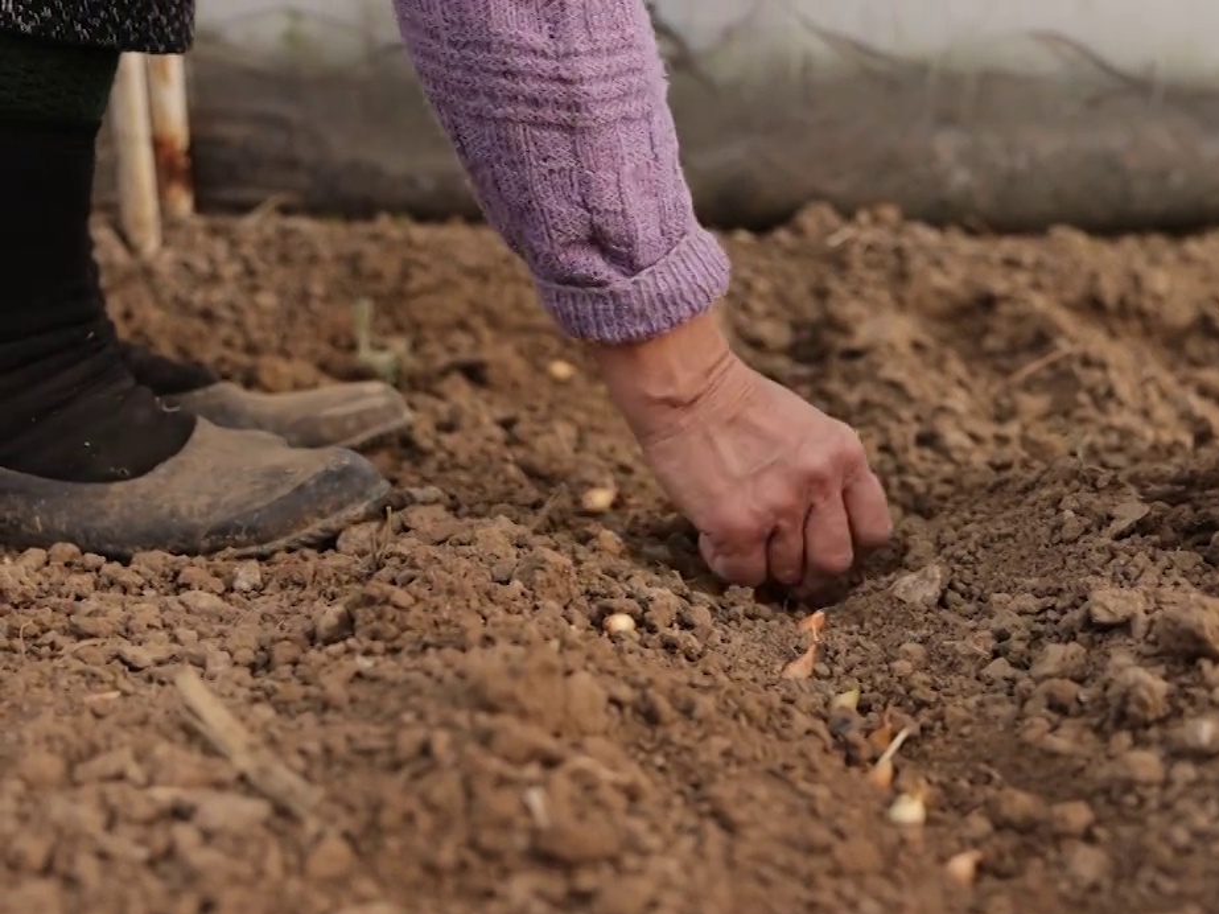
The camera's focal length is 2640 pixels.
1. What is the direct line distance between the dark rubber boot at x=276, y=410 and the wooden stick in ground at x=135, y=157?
Approx. 0.30 metres
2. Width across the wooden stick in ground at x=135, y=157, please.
Approx. 0.02 metres
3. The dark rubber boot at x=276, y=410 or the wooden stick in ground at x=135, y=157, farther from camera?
The wooden stick in ground
